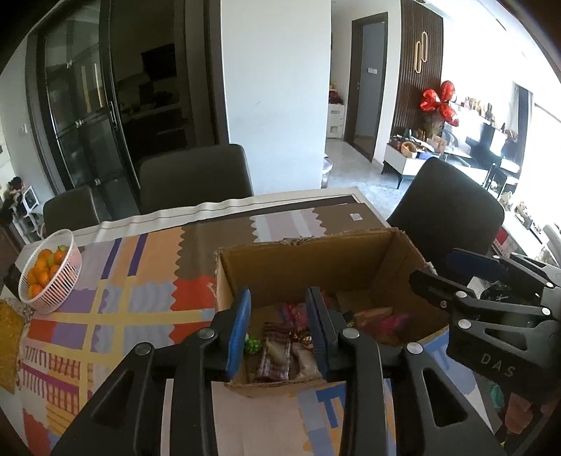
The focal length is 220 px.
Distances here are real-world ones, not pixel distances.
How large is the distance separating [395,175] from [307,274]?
2.620 m

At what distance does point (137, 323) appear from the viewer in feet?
0.999

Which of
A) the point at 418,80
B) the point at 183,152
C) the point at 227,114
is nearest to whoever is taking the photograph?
the point at 183,152

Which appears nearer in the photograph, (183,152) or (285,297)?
(285,297)

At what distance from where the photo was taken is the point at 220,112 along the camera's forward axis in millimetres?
1019

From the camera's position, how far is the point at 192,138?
1328 mm

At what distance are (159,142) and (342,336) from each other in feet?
11.211

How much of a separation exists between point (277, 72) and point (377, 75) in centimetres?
262.5

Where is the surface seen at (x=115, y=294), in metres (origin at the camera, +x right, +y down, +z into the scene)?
(-0.335, 0.116, 0.342)

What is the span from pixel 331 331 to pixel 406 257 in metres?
0.215

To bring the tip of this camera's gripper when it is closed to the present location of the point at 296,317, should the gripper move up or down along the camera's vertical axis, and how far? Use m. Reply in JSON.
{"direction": "down", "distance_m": 0.079}

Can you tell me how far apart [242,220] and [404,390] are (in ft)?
1.581

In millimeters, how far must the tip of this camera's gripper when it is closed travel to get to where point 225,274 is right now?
134

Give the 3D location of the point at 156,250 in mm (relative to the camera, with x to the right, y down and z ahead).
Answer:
(-275, 28, 434)

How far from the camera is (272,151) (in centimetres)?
125.3

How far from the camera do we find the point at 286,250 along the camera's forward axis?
24.3 cm

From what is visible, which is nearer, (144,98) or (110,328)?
(110,328)

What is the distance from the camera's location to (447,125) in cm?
178.5

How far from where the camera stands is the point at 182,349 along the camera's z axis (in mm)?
67

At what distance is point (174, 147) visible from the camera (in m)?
2.701

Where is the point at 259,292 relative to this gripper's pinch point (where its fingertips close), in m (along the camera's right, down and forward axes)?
(-0.025, 0.039, 0.162)

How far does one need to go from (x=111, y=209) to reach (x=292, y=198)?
5.462ft

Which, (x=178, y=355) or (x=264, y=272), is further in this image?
(x=264, y=272)

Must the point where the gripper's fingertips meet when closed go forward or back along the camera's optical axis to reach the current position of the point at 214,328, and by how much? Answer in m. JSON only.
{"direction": "back", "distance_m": 0.050}

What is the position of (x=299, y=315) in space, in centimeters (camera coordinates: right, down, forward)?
(3.1, 11.0, 29.5)

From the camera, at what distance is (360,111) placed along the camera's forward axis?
9.252 ft

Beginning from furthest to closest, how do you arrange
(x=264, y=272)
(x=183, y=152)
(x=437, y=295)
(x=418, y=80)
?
(x=418, y=80), (x=183, y=152), (x=264, y=272), (x=437, y=295)
